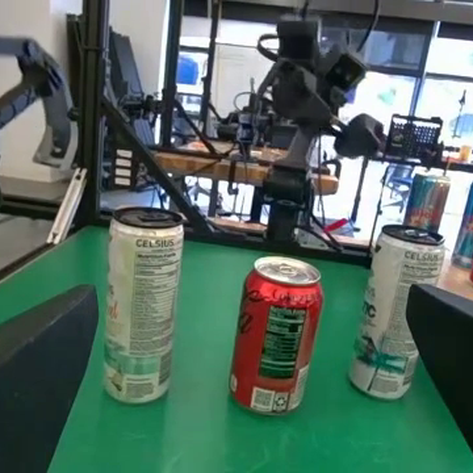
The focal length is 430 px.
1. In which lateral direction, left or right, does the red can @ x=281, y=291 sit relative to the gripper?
Right
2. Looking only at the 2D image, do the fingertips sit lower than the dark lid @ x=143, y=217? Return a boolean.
True
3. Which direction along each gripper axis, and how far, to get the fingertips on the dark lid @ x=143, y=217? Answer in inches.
Left 2.8 inches / down 1.8 inches / forward 8.6 inches
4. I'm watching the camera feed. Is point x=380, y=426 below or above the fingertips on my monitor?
Below
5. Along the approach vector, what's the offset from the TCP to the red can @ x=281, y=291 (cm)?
20.2 centimeters
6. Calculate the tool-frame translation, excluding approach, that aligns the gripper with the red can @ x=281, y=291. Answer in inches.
Right 1.4 inches / down 4.0 inches
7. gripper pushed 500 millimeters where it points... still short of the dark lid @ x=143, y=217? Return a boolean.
False
